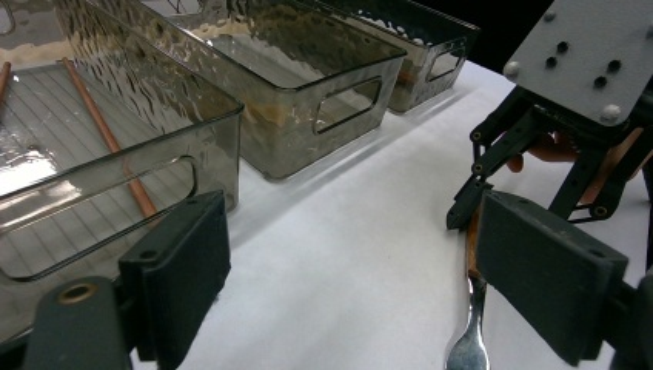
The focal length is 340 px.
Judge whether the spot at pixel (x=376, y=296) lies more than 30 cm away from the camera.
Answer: no
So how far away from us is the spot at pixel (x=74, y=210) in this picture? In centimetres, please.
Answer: ~19.8 cm
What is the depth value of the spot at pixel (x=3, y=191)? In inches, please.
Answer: ~7.8 in
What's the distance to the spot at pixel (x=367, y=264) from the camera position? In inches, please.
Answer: ~8.3 in
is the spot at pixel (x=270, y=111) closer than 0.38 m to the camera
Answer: yes
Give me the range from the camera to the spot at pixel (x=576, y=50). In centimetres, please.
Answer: ~14.8 cm
